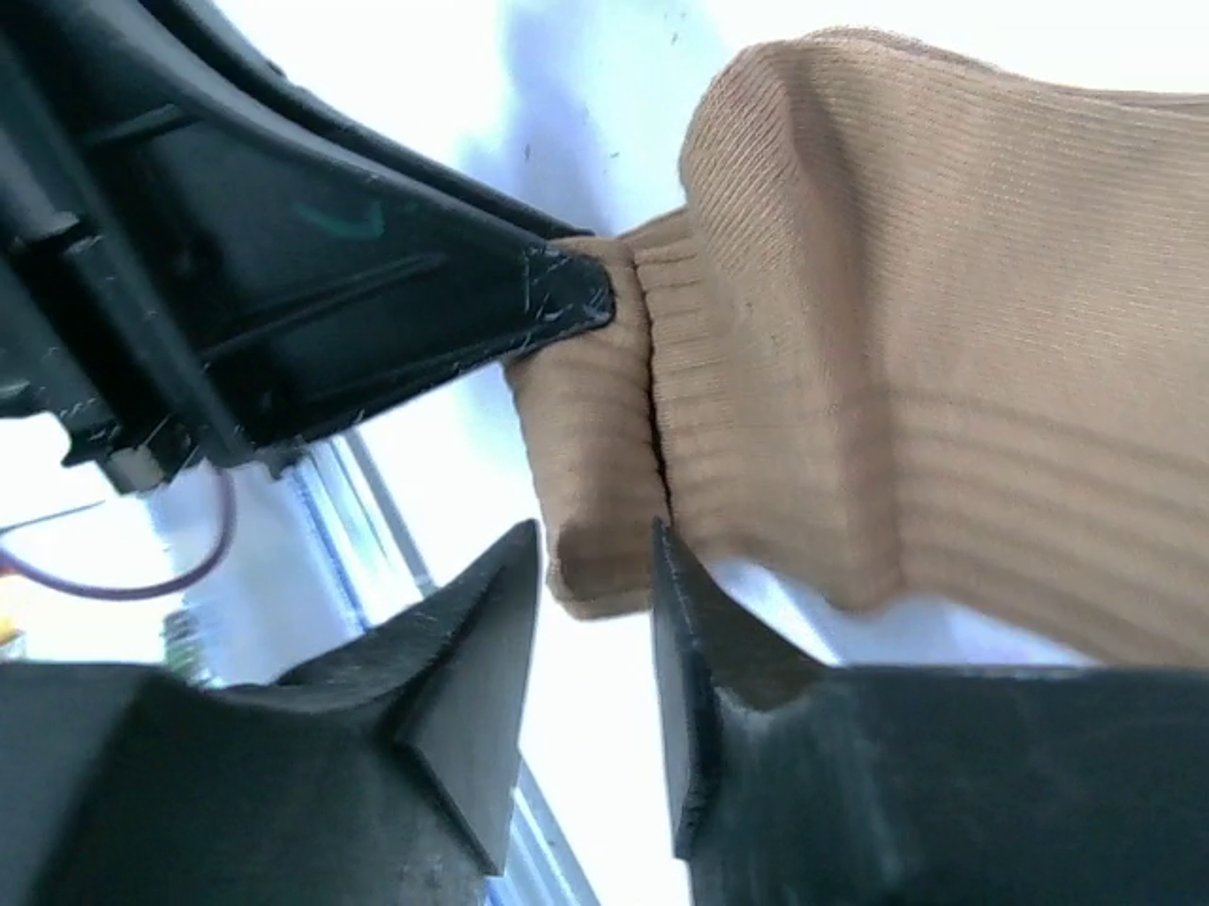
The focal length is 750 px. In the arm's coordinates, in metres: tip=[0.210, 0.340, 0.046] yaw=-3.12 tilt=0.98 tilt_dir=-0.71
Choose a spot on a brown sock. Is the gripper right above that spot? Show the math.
Brown sock: at (909, 340)
Going straight down, the gripper lands at: (624, 530)
Offset right in the image ≈ 0.045 m
Offset up in the image ≈ 0.041 m
Image right, in the arm's axes = (cos(yaw), sin(yaw)) = (cos(-3.12), sin(-3.12)) = (-1.000, -0.022)
Image up, in the arm's axes = (-sin(yaw), cos(yaw)) = (0.022, -1.000)
Move = offset right × image right + offset up × image up = 0.045 × (-1.000, -0.022) + 0.041 × (0.022, -1.000) = (-0.044, -0.042) m
Target = tip + move = (0.210, 0.340) + (-0.044, -0.042) = (0.166, 0.298) m
Distance to move = √((-0.044)² + (-0.042)²) = 0.061 m
Lined up (within 0.02 m)? 0.061 ≥ 0.02, so no
